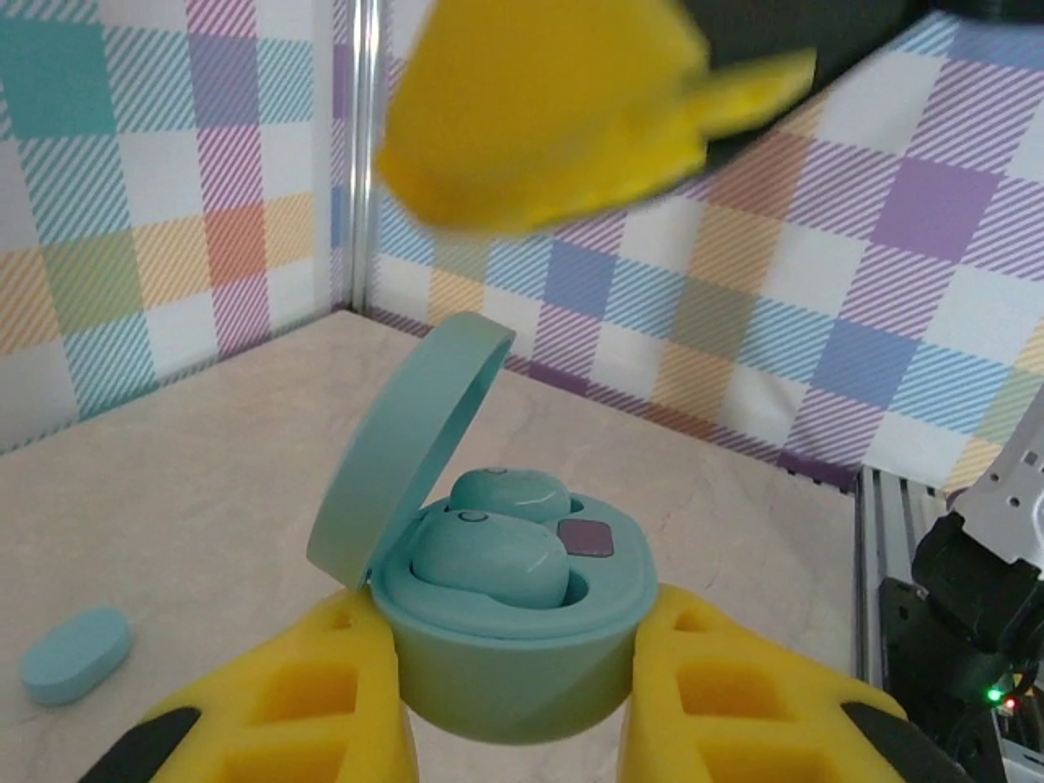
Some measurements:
* **the light-teal charging case observed depth:** 0.072 meters
* **real length of the earbud at (506,558):** 0.020 meters
